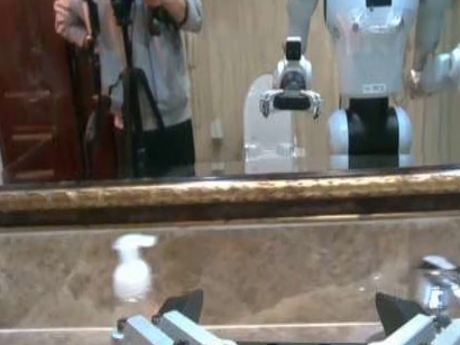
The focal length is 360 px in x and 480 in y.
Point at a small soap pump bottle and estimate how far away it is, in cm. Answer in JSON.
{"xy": [130, 278], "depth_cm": 41.1}
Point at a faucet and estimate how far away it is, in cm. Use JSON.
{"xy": [442, 288], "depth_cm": 37.7}
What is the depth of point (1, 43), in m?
1.680
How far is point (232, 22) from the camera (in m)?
2.670
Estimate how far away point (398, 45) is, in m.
1.007
